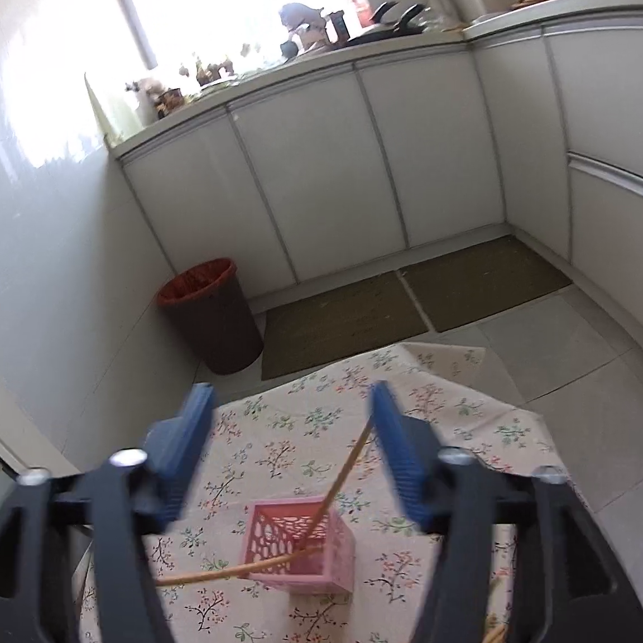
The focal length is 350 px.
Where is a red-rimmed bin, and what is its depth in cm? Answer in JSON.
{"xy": [204, 303], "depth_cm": 92.3}
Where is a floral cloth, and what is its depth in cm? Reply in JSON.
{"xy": [282, 442], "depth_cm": 43.3}
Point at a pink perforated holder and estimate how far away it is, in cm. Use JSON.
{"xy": [278, 522], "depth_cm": 27.6}
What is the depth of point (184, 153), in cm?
96.7
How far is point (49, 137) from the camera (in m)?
0.645
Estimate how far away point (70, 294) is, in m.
0.663
